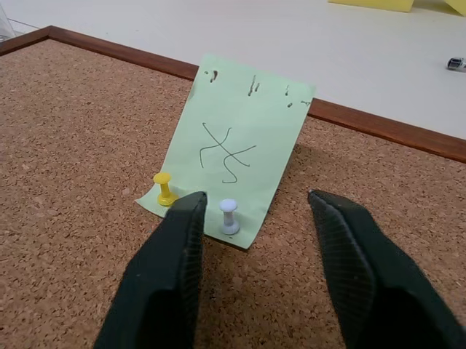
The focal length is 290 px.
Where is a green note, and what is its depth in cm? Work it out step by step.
Pixel: (237, 148)
Edge pixels: (176, 129), (284, 170)
Size in pixels = √((284 - 176)² + (170 - 129)²) = 116 px
Physical size ≈ 5.0 cm
Depth = focal length · physical size / size in pixels = 290 · 5.0 / 116 = 12.5 cm
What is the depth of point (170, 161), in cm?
12.5
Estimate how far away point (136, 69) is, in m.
0.203
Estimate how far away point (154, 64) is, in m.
0.205
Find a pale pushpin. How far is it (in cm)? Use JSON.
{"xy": [228, 215], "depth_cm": 10.4}
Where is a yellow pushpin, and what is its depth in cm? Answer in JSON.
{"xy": [164, 187], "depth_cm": 11.1}
